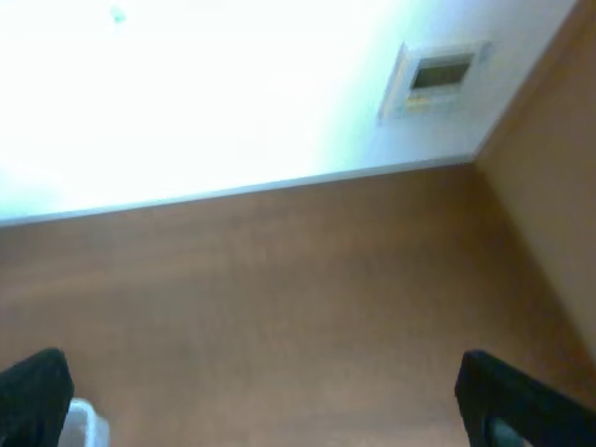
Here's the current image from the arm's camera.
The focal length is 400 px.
nearer the camera, the spot at pixel (266, 160) or the spot at pixel (234, 62) = The spot at pixel (234, 62).
the spot at pixel (97, 256) camera distance = 62.3 cm.
sensor-to-spot at pixel (143, 356) distance = 55.0 cm.
the spot at pixel (448, 142) depth from viewpoint = 75.1 cm.
the spot at pixel (32, 129) depth (from camera) = 49.6 cm.
the spot at pixel (397, 86) camera distance = 58.8 cm.
d(the spot at pixel (32, 129), the spot at pixel (266, 160)) = 34.1 cm.
